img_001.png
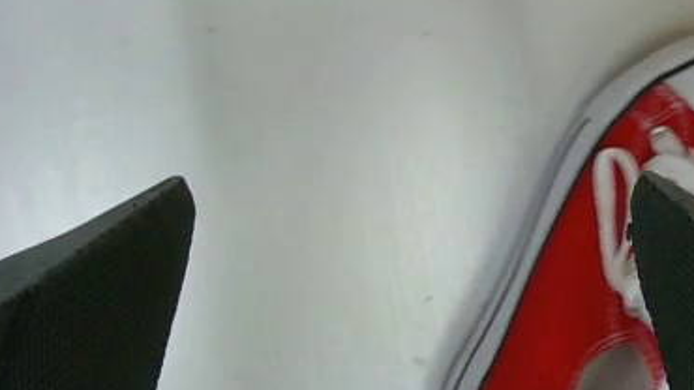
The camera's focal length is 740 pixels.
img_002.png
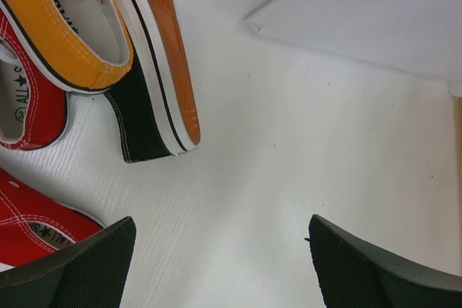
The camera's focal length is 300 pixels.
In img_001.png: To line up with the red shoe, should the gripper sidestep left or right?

right

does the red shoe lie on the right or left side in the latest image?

left

